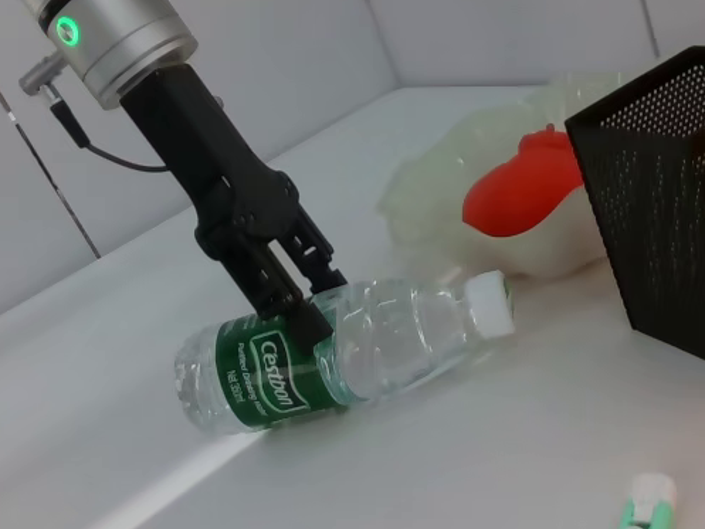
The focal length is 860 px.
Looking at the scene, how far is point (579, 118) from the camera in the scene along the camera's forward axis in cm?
36.6

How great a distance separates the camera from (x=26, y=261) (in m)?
0.894

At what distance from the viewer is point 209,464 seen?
458mm

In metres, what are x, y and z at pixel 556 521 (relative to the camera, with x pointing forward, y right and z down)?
(0.323, 0.077, 0.097)

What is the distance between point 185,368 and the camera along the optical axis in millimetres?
446

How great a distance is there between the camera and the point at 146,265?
817 millimetres

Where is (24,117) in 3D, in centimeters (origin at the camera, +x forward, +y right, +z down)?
(86.9, -32.8, -14.7)

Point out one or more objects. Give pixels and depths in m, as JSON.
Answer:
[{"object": "bottle", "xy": [338, 351], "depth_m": 0.405}]

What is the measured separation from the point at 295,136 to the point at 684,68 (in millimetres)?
654

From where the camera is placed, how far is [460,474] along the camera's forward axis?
36.8 centimetres

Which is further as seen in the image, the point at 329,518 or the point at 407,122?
the point at 407,122

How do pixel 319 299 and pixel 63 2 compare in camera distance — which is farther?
pixel 319 299

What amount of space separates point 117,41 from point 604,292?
267 mm

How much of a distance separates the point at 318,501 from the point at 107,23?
22.8cm

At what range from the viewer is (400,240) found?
499mm

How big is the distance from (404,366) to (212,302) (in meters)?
0.289

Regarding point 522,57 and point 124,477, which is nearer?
point 124,477

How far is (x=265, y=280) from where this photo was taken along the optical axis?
38.8 cm
